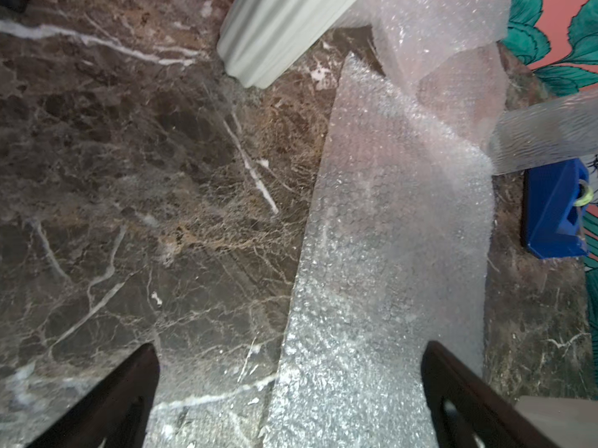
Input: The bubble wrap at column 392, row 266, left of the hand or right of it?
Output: right
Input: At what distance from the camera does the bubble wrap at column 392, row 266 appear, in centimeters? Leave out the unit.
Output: 30.9
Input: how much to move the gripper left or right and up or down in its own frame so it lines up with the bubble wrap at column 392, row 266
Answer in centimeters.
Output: right 11.4; down 11.5
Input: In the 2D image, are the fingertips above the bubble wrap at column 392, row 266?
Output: no
